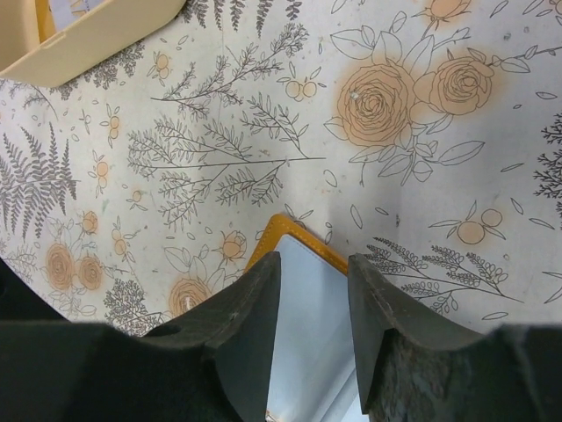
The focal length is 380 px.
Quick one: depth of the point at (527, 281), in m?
0.153
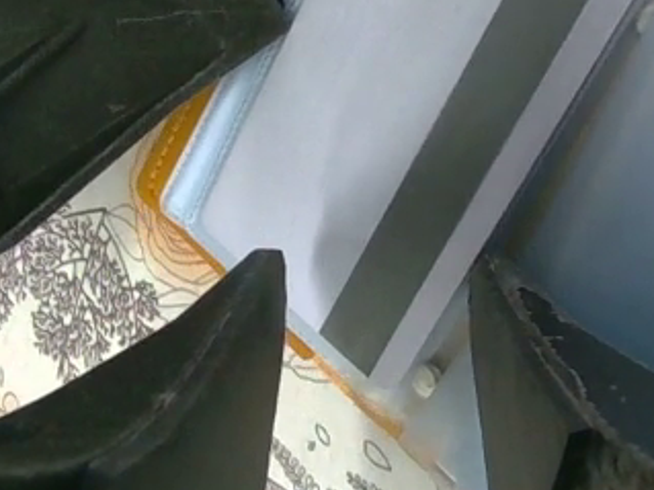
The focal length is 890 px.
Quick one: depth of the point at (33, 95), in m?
0.165
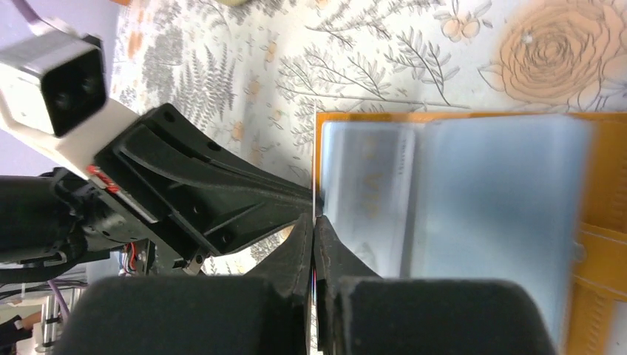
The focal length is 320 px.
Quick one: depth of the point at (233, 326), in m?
0.030
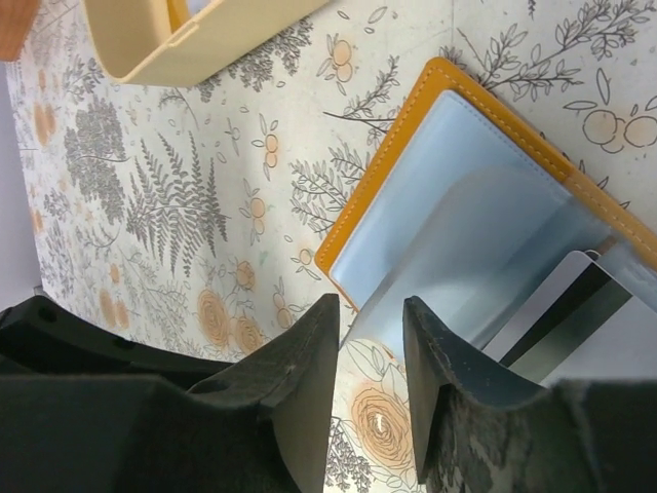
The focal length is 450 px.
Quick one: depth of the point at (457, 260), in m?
0.145
